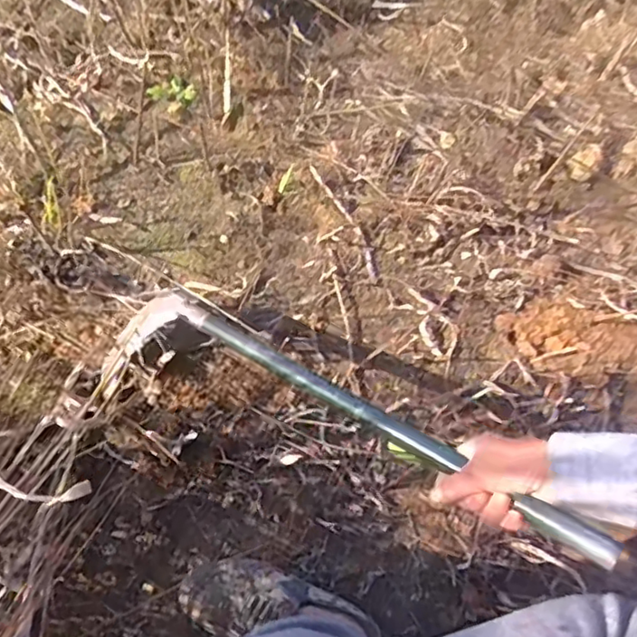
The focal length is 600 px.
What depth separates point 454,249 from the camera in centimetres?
101.7

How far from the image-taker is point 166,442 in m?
0.788

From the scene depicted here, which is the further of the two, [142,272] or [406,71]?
[406,71]

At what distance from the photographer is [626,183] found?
1.098m

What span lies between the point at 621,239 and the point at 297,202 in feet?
1.862

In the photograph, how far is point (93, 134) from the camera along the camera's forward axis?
1.052 meters

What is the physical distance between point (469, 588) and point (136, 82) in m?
1.005

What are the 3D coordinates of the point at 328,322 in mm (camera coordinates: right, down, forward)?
(16, 7, 950)

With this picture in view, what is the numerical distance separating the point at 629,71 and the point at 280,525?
1.077 m

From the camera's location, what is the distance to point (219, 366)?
0.878m

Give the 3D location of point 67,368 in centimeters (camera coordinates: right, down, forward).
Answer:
(-35.9, 7.2, 84.8)

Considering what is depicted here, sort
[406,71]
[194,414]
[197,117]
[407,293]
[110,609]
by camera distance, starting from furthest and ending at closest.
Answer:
[406,71], [197,117], [407,293], [194,414], [110,609]

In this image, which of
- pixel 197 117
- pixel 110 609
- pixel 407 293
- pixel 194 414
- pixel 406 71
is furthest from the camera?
pixel 406 71

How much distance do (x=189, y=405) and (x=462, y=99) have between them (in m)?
0.728

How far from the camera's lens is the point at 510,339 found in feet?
3.122

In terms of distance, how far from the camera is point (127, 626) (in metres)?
0.746

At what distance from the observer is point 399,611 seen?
2.593 feet

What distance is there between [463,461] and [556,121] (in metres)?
0.789

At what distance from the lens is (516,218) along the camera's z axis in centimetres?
106.9

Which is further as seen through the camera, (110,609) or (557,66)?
(557,66)

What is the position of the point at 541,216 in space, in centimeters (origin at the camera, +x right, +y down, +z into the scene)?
(38.9, -17.7, 107.5)

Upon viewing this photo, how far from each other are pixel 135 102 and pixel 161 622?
86.2 cm

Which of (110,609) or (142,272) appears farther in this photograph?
(142,272)
